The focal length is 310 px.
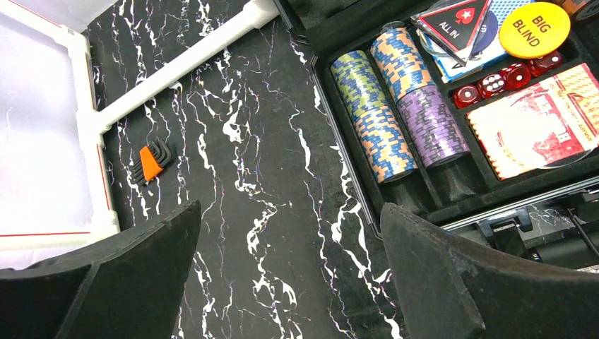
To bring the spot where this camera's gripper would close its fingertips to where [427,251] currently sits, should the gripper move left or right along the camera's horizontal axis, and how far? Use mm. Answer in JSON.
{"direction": "right", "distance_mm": 45}

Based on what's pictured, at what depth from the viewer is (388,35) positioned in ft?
0.959

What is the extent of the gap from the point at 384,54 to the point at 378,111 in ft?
0.189

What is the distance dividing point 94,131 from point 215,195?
262mm

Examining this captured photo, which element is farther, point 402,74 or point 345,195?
point 345,195

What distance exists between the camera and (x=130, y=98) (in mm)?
474

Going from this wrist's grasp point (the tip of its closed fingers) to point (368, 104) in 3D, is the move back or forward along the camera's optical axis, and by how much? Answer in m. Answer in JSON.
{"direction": "forward", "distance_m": 0.143}

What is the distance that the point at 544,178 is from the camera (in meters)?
0.232

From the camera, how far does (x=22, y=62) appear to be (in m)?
0.489

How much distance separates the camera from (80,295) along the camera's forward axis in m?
0.066

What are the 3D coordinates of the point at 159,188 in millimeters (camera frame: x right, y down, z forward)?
(-199, 24, 449)

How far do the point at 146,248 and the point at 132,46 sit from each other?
0.543 m

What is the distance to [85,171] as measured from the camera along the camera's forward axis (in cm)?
50.5

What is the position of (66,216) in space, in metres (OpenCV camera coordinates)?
(-0.339, 0.066, 0.450)

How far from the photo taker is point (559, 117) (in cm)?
23.9

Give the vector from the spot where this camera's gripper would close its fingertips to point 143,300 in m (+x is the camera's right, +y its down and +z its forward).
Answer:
(-0.045, 0.022, -0.055)

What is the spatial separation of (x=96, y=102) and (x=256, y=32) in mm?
327

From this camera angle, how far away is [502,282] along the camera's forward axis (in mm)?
63

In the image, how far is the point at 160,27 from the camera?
0.501 meters

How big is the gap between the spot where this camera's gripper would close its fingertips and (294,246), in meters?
0.212

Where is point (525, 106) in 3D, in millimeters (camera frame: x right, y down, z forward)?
(192, -54, 250)

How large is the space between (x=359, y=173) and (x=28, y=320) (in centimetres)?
26.7

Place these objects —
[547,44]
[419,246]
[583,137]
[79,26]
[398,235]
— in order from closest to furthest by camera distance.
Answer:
[419,246] < [398,235] < [583,137] < [547,44] < [79,26]

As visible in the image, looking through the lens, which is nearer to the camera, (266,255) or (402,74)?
(402,74)

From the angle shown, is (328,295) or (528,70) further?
(328,295)

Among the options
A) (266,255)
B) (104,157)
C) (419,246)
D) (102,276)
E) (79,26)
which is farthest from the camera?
(79,26)

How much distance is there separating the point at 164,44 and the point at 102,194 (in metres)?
0.258
